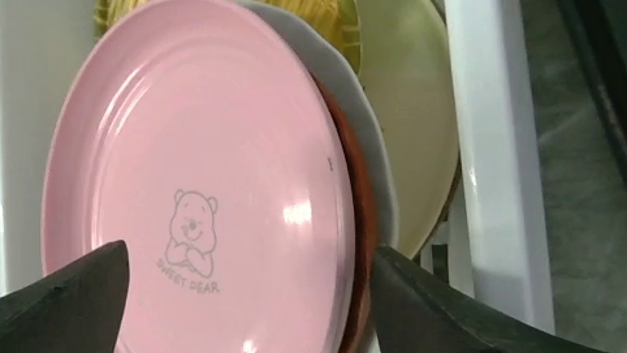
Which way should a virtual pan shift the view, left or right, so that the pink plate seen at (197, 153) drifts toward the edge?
Right.
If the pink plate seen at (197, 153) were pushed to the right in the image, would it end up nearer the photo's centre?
Yes.
